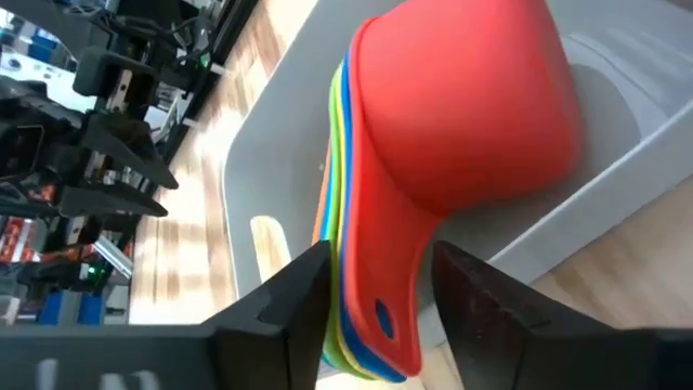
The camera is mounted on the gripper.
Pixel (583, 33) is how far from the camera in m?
approx. 0.149 metres
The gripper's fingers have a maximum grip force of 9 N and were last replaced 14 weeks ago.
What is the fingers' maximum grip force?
9 N
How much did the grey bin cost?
The photo can't show what the bin cost, so I can't tell.
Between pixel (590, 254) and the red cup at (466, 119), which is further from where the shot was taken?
pixel (590, 254)
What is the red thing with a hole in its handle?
A measuring cup or scoop
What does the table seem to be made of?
The table seems to be made of wood.
